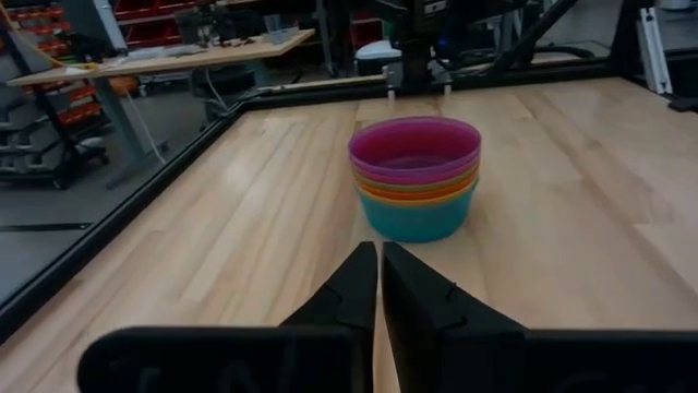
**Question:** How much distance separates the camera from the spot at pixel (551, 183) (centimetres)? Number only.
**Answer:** 36.8

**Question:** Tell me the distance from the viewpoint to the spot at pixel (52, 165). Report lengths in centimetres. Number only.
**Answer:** 292.0

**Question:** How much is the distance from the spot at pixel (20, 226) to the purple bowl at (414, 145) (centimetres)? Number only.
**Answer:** 314.2

